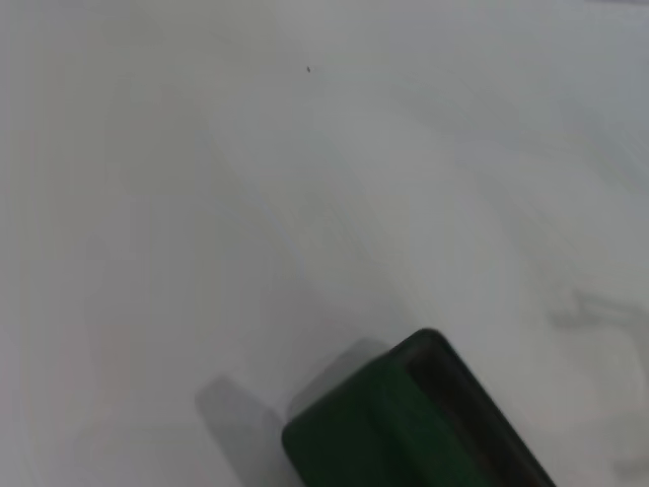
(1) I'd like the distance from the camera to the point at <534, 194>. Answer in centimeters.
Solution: 38.6
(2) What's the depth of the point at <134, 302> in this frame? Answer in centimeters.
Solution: 23.8
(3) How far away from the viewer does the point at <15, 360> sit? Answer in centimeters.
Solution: 21.1
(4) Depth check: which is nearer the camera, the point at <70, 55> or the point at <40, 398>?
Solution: point at <40, 398>
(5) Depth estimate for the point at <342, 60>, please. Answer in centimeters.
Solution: 37.1
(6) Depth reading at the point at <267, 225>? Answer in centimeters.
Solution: 28.4
